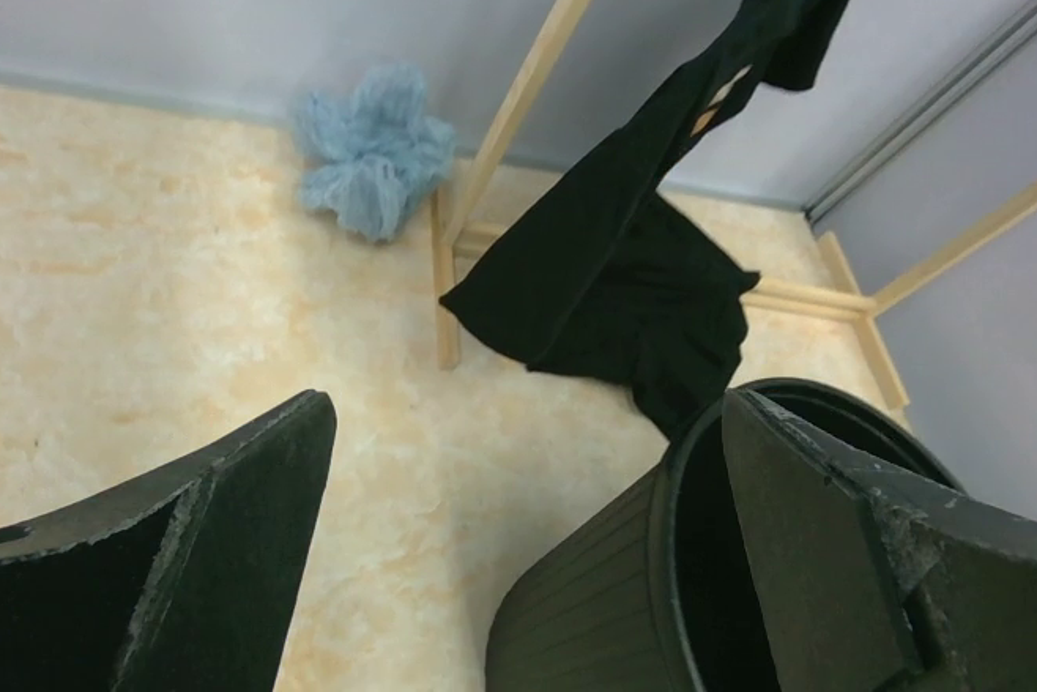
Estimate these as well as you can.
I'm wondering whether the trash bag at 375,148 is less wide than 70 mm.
Nope.
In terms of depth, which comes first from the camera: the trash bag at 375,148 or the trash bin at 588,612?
The trash bin sits closer.
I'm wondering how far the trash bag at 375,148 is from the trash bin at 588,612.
Around 43.2 cm.
